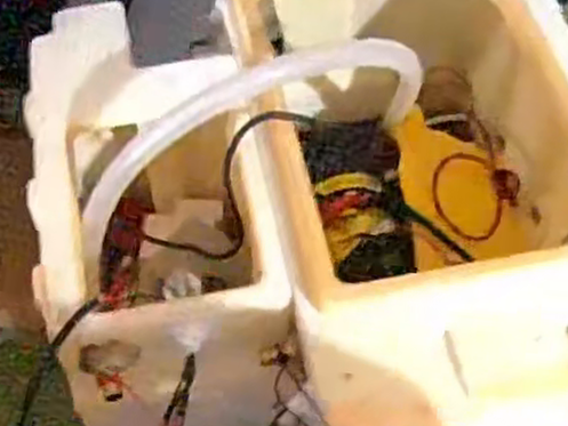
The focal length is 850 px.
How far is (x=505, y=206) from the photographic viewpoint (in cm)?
75.1

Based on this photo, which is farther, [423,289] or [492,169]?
[492,169]

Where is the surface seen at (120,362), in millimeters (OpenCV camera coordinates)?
(-100, 91, 512)

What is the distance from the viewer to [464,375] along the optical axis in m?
0.477

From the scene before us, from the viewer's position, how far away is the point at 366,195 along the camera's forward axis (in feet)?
2.286

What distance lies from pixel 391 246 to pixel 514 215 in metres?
0.164

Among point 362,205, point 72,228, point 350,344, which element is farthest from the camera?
point 362,205

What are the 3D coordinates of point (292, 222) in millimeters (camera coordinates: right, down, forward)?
(5, 6, 519)

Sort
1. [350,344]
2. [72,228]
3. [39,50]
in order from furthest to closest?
[39,50], [72,228], [350,344]

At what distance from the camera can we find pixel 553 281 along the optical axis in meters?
0.492

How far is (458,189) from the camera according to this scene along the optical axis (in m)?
0.714

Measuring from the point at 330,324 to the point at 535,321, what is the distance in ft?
0.385

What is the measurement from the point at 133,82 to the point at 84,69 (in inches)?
1.43

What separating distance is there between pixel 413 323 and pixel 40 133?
0.284 metres

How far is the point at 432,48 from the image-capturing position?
0.832 meters

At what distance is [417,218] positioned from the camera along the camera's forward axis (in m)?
0.674

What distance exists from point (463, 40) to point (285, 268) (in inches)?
16.21

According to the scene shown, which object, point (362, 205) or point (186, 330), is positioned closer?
point (186, 330)

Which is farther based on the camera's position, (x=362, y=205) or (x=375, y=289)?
(x=362, y=205)

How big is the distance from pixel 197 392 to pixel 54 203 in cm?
16.6

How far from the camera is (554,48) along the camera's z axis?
591 millimetres

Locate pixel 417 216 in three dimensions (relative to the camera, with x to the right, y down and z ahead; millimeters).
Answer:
(105, 3, 674)

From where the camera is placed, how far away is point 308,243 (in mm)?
511
